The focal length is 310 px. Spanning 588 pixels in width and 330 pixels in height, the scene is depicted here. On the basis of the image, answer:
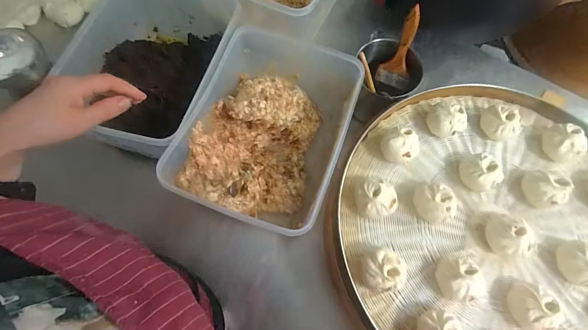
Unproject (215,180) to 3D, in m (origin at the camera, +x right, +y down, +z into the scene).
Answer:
(-0.126, 0.025, 0.490)

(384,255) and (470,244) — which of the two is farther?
(470,244)

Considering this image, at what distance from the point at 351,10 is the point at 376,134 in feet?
1.347

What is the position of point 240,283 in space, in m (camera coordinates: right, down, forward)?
(-0.105, 0.236, 0.606)

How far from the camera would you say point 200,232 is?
0.674 meters

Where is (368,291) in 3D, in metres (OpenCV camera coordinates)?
(0.106, 0.182, 0.438)

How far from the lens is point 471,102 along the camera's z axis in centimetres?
56.9

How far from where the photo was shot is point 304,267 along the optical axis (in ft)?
1.968

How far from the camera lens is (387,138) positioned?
48.8 cm

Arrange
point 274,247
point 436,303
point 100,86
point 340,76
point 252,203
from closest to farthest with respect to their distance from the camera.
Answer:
point 100,86
point 436,303
point 252,203
point 340,76
point 274,247

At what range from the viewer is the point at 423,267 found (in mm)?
451

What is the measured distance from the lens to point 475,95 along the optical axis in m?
0.554

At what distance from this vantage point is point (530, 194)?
0.478 metres

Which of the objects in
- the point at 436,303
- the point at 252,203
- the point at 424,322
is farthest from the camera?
the point at 252,203

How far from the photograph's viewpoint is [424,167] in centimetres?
51.4

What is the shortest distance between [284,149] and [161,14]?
38.7cm

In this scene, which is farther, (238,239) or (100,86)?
(238,239)

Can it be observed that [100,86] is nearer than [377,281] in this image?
Yes

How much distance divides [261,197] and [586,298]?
505 mm

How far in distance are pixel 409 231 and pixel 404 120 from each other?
0.194 metres

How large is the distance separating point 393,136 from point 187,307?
1.226 feet

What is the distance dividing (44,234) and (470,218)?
1.711 ft

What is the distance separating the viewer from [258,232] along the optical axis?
0.659 meters
